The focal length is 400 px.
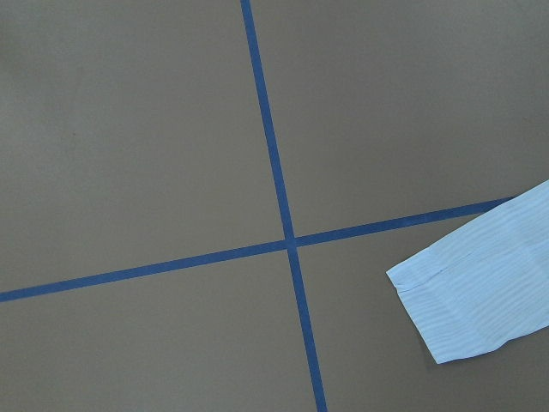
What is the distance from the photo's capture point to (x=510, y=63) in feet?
1.335

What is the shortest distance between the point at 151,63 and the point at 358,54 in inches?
8.75

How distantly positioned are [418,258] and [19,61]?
1.584ft

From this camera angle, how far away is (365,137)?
412mm

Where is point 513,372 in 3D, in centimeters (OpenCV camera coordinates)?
(23.0, 15.8, 38.4)

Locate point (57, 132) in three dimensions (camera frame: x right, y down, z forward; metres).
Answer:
(-0.238, -0.083, 0.436)

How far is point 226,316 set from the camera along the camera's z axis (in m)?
0.408

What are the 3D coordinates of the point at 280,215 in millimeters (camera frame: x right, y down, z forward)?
(5, 8, 412)

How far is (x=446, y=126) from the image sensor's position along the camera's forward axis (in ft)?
1.334

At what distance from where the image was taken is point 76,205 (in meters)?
0.428

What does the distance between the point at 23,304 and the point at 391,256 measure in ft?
1.279

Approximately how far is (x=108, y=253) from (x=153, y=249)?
4.9 centimetres

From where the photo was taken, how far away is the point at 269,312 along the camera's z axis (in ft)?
1.328

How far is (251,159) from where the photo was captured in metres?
0.418

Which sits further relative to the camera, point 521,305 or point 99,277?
point 99,277

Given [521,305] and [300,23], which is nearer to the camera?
[521,305]

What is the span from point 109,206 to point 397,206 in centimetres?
30.1

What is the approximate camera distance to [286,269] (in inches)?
16.02

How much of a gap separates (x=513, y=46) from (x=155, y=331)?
1.544 feet

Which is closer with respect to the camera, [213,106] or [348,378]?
[348,378]

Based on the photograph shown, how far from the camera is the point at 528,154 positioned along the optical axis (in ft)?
1.308
